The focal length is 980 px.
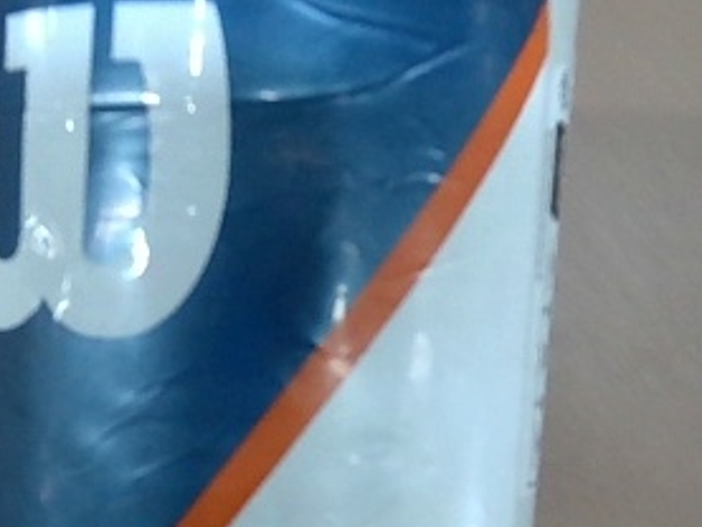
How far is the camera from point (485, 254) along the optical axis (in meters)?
0.095

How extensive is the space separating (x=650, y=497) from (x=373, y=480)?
15.3cm

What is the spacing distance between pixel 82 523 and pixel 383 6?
0.178ft

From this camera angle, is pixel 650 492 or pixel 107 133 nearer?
pixel 107 133

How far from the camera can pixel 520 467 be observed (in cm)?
10.1

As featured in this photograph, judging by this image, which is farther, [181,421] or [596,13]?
[596,13]

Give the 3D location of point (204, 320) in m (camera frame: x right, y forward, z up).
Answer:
(-0.013, 0.087, -0.005)

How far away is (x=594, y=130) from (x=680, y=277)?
0.124 ft

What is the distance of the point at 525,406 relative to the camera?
10.1 cm

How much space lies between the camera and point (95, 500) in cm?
8.8

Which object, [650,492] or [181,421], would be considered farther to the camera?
[650,492]

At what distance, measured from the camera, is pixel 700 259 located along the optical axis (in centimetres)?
22.3

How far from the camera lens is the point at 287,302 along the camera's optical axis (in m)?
0.088

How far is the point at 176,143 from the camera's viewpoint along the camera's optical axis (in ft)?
0.288

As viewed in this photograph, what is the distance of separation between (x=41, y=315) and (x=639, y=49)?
168 millimetres

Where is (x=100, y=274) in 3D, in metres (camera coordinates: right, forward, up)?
(-0.023, 0.089, -0.001)

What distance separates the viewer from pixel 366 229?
0.089m

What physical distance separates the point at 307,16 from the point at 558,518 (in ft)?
0.538

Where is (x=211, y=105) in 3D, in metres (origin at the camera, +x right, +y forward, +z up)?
(-0.012, 0.087, 0.014)

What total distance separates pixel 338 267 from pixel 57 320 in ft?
0.087

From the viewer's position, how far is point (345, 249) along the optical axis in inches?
3.49
